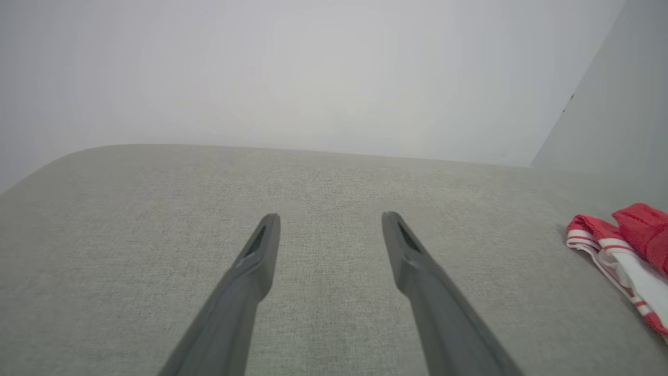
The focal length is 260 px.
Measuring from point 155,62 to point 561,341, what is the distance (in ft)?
2.236

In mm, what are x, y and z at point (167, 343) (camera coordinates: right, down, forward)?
(-108, 108, 163)

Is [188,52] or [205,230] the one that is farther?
[188,52]

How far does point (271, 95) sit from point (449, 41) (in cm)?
38.9

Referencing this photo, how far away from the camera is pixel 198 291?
193 mm

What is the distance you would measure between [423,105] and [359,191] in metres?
0.380

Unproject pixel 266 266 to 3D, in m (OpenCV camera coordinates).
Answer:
(-0.021, 0.027, 0.079)

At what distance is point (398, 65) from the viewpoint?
21.42 inches

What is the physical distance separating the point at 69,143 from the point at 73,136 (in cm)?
2.3

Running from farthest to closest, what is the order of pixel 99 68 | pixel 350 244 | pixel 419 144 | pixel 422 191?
pixel 419 144 > pixel 99 68 > pixel 422 191 > pixel 350 244

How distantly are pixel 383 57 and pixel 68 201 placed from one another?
0.546m

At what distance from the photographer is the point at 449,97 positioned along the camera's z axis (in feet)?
1.969

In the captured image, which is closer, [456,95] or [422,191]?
[422,191]

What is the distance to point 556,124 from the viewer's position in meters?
0.694

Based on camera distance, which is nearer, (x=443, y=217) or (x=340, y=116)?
(x=443, y=217)

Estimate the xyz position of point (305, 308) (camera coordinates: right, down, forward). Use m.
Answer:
(-0.021, 0.096, 0.189)

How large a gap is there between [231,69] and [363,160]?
0.324m

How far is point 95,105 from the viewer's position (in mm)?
502

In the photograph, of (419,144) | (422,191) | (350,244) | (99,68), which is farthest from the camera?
(419,144)

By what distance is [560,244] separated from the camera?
0.279m

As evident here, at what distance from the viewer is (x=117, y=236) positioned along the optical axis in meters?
0.232

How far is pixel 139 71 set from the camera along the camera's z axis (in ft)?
1.583

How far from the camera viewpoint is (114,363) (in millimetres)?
150
